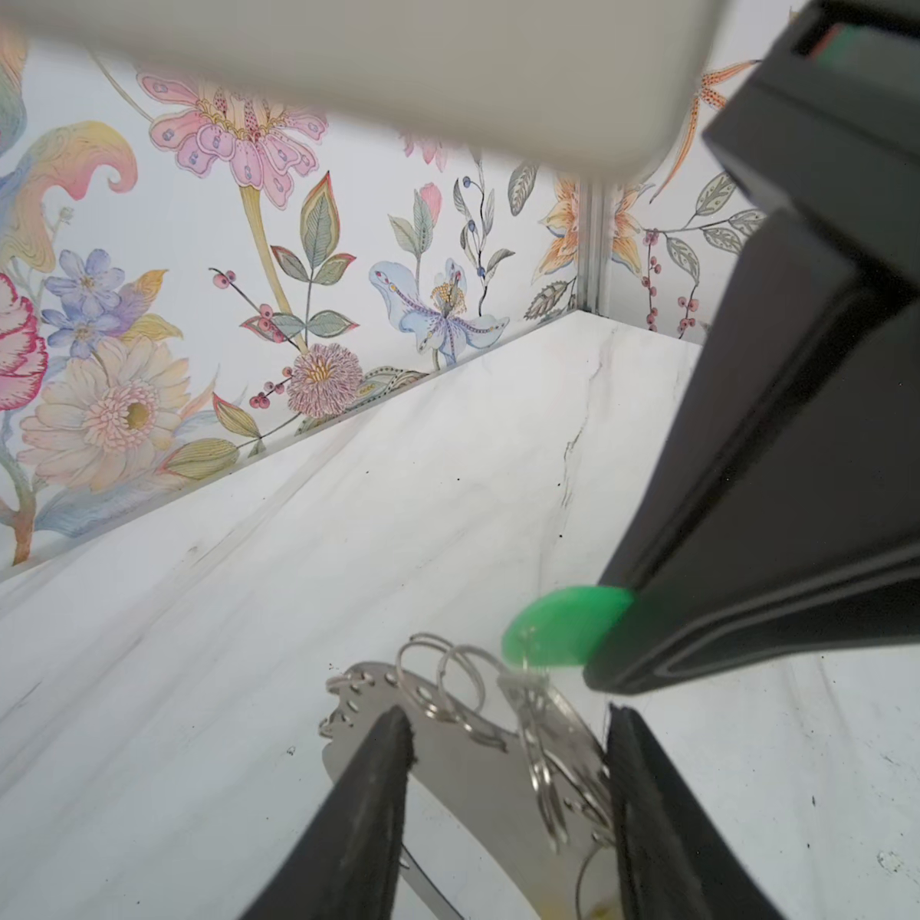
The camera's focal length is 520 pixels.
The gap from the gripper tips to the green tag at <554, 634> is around 2 centimetres.
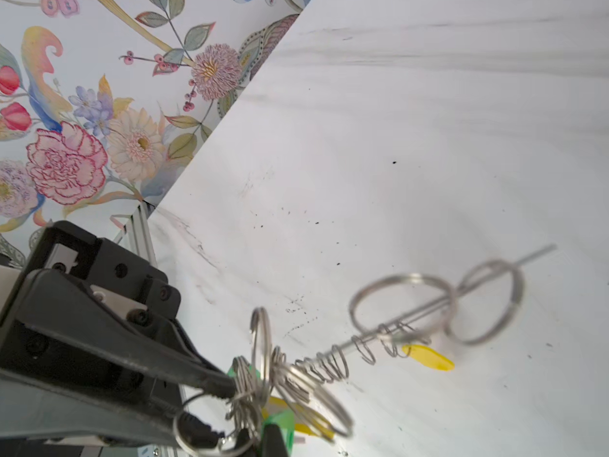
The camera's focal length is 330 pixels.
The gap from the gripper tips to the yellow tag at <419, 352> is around 23 centimetres.
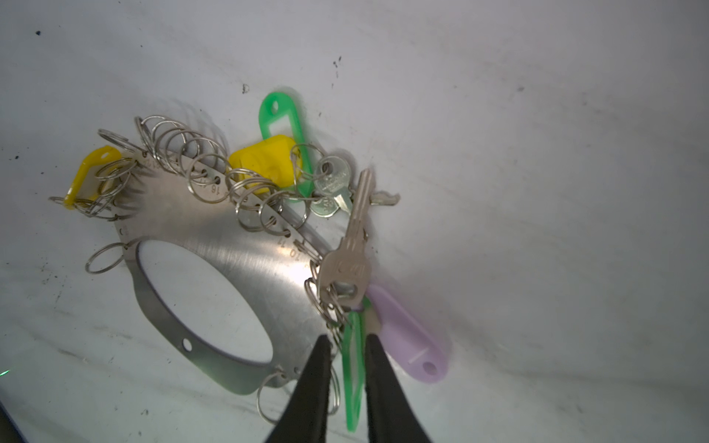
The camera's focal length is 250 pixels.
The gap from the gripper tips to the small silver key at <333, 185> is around 6 centimetres.
